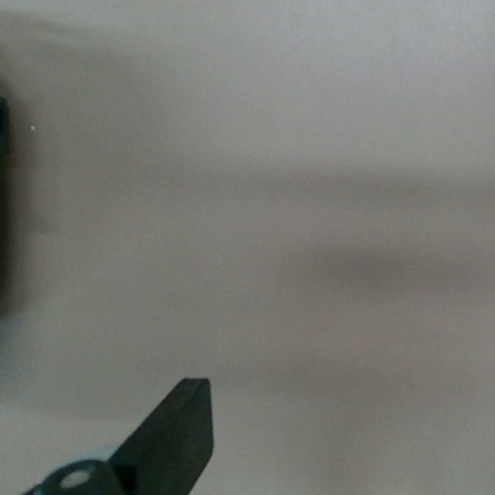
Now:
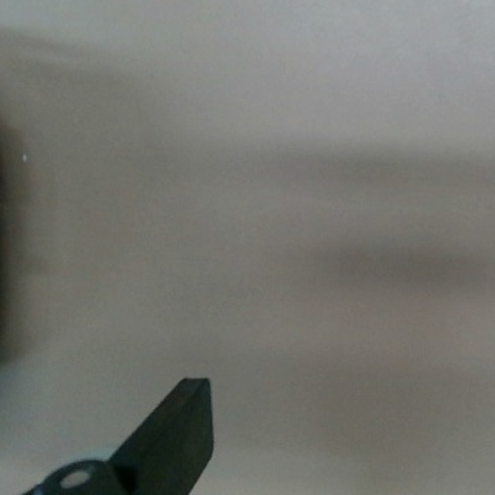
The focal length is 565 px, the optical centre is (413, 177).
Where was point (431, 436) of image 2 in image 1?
[394, 382]
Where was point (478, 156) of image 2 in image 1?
[434, 129]
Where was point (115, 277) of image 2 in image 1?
[111, 236]
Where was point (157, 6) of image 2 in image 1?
out of view
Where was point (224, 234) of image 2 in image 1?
[209, 197]
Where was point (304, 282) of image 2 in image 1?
[280, 241]
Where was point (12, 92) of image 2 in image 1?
[22, 69]
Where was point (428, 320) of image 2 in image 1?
[391, 276]
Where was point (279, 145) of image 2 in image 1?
[259, 119]
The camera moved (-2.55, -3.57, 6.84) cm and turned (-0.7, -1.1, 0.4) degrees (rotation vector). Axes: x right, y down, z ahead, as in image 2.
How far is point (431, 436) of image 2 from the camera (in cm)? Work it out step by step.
In image 1: (394, 382)
Lens distortion: small
Without the rotation = (394, 382) rotated by (0.7, 1.1, -0.4) degrees = (406, 374)
Disparity in y = 374 − 436 = -62 px
Pixels from centre = 374 − 177 = 197 px
Depth = (focal length × move down − pixels from centre × move ahead) / disparity = (565 × (-3.57) − 197 × 6.84) / (-62) = (-2017.05 − 1347.48) / (-62) = -3364.53 / (-62) = 54.3 cm
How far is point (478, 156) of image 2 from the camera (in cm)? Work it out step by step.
In image 1: (434, 129)
Lens distortion: small
Without the rotation = (434, 129) rotated by (0.7, 1.1, -0.4) degrees = (445, 122)
Disparity in y = 122 − 156 = -34 px
Pixels from centre = 122 − 177 = -55 px
Depth = (focal length × move down − pixels from centre × move ahead) / disparity = (565 × (-3.57) − (-55) × 6.84) / (-34) = (-2017.05 − (-376.2)) / (-34) = -1640.85 / (-34) = 48.3 cm
